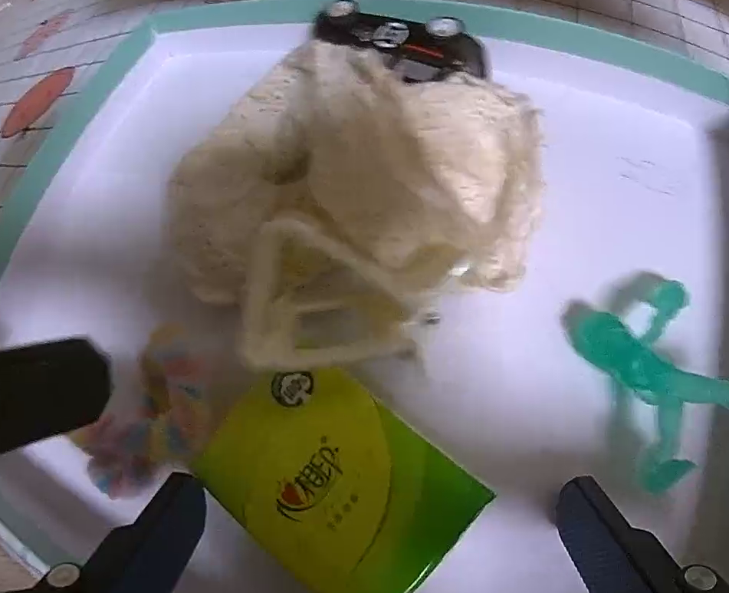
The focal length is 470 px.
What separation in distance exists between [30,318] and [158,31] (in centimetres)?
16.2

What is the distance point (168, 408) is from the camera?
13.6 cm

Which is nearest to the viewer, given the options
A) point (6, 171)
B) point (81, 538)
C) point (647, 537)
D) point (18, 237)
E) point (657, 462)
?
point (647, 537)

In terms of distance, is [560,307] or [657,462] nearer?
[657,462]

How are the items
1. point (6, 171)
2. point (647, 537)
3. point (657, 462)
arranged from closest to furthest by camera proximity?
point (647, 537), point (657, 462), point (6, 171)

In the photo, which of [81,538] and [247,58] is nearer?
[81,538]

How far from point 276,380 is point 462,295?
62 millimetres

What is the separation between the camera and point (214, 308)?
5.99 inches

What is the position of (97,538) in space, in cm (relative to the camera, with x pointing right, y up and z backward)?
(-9.4, -8.1, -12.7)

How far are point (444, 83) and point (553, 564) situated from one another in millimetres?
144

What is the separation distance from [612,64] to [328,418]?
6.52 inches

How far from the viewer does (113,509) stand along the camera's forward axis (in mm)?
131

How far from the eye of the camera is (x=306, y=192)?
13.3cm

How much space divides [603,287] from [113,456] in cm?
16.2

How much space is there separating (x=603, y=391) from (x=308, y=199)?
10.1cm

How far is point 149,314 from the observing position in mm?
157

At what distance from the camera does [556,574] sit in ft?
0.337

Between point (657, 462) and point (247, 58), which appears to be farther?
point (247, 58)

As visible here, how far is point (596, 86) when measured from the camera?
16.0 cm

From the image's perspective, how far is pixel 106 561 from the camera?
65mm

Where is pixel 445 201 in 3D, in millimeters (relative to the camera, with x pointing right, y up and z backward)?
(20, 23, -111)

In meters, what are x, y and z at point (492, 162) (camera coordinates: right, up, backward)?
(0.037, 0.040, -0.131)

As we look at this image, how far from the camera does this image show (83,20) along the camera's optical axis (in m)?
0.300
